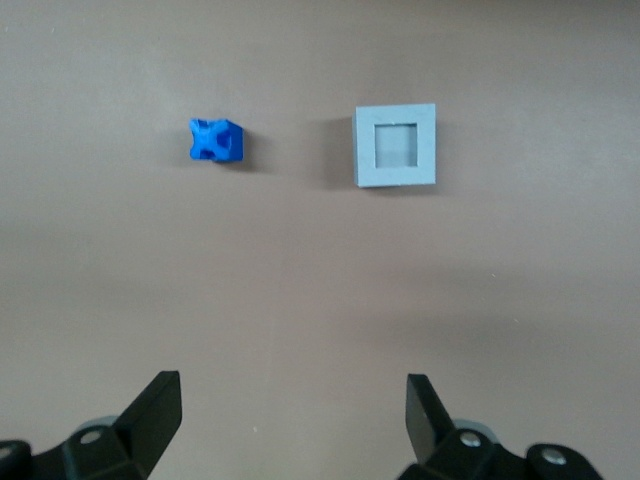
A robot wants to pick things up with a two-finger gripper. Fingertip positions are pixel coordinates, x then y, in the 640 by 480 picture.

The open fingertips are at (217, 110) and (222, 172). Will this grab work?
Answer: Yes

